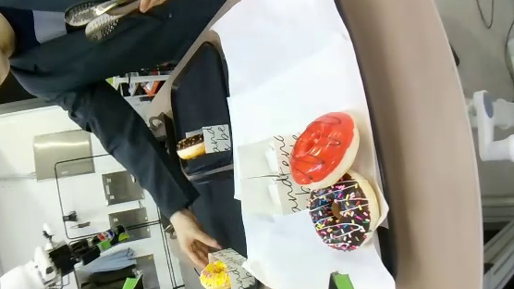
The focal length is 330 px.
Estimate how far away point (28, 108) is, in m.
3.793
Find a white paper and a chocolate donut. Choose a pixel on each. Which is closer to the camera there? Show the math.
White paper: pixel (285, 40), depth ≈ 41.8 cm
Chocolate donut: pixel (344, 208), depth ≈ 34.3 cm
Depths: 34.3 < 41.8
Answer: chocolate donut
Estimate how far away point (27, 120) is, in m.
3.824
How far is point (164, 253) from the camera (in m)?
4.714
